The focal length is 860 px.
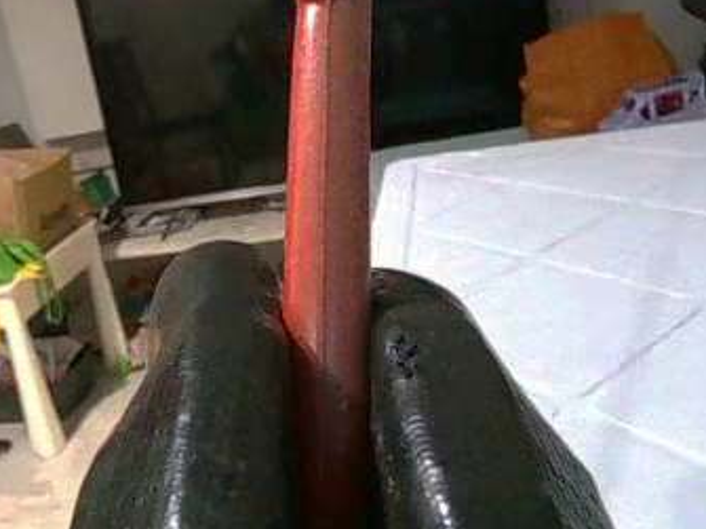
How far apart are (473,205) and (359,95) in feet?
1.710

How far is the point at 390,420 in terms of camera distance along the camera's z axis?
0.068 metres

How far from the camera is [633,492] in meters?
0.273

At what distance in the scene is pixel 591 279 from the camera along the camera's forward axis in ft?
1.447

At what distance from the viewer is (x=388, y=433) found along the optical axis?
6.8 cm

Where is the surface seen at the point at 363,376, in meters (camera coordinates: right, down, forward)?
(0.001, 0.010, 0.075)

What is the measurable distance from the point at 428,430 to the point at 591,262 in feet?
1.362

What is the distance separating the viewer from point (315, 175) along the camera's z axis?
8.0 cm

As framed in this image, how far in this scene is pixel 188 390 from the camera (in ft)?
0.212

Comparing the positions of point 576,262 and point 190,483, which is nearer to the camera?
point 190,483

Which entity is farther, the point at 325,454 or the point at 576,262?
the point at 576,262

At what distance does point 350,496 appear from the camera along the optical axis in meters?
0.072

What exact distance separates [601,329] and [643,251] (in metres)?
0.099

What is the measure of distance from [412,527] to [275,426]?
1.2 centimetres

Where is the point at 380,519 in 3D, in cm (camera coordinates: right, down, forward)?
(0.2, 2.0, 6.7)

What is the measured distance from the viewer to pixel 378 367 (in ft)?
0.240

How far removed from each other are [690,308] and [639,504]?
0.491 ft

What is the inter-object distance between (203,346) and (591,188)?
553mm

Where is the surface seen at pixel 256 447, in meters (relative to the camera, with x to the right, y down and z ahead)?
(-0.007, 0.013, 0.062)

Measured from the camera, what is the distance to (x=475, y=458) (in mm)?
63
